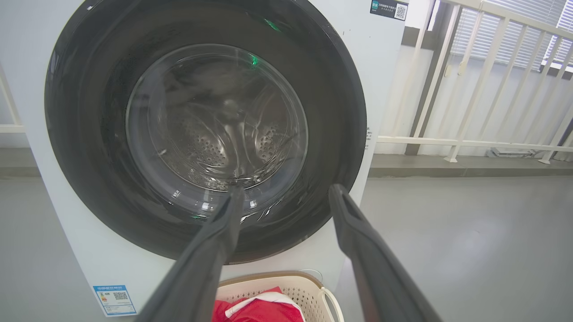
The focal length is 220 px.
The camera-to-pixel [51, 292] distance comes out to 546 mm.
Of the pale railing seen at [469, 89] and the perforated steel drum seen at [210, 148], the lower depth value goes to the perforated steel drum.
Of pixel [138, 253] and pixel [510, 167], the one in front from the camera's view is pixel [138, 253].
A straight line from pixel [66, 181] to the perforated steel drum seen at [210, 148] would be 239 mm long.
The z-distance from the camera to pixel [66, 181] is 346 mm.
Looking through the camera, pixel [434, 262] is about 748 mm away.
